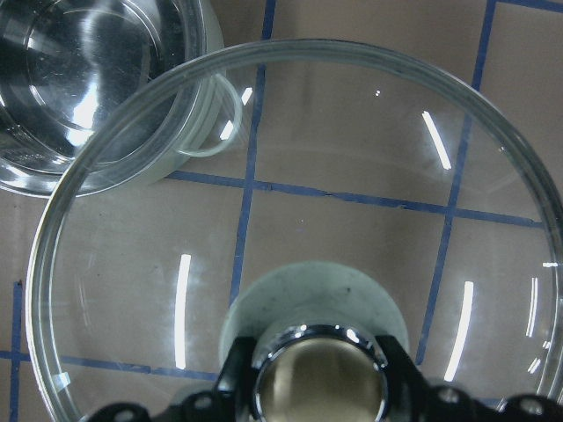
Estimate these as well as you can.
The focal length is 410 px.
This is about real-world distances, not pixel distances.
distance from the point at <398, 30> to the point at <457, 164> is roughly 0.164m
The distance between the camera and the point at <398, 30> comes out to 0.440m.
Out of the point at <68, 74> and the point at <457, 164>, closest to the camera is the point at <68, 74>.
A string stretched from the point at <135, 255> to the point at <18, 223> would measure 0.133m.
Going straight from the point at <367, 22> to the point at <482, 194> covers 0.235m.
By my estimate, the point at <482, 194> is 0.474m from the camera.
